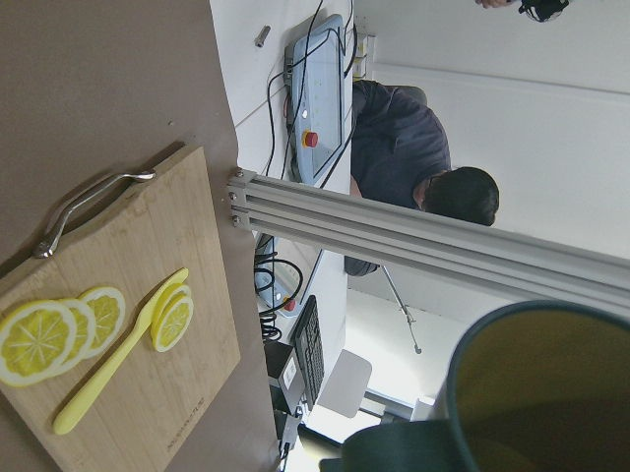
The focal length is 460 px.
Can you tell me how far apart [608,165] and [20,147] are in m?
2.424

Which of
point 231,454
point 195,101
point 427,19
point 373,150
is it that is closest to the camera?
point 195,101

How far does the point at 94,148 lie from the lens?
1.106 feet

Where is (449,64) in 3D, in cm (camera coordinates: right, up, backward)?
(63.6, 83.1, -217.8)

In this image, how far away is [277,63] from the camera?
768mm

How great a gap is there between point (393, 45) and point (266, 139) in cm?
169.3

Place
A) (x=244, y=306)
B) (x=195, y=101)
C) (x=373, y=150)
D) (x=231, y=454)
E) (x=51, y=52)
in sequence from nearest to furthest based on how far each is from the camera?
(x=51, y=52) < (x=195, y=101) < (x=244, y=306) < (x=231, y=454) < (x=373, y=150)

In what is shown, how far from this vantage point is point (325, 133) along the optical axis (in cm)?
96.8

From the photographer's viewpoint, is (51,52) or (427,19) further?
(427,19)

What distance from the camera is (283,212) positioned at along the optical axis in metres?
0.498

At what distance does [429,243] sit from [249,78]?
414mm

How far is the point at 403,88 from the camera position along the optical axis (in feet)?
4.998

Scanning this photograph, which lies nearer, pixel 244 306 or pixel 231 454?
pixel 244 306

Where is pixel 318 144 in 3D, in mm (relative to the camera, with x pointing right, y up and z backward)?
(6, 196, -947)

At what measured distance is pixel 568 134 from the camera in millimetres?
2126

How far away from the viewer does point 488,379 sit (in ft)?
0.496

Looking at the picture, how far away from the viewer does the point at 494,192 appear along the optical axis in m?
1.342

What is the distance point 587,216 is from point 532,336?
2.493 meters

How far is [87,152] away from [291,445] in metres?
1.113

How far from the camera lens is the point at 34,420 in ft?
1.071

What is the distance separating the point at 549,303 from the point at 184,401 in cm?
47.1

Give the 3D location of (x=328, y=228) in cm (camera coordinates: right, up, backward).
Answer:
(1.4, 1.1, -48.9)

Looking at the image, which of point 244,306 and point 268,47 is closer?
point 244,306
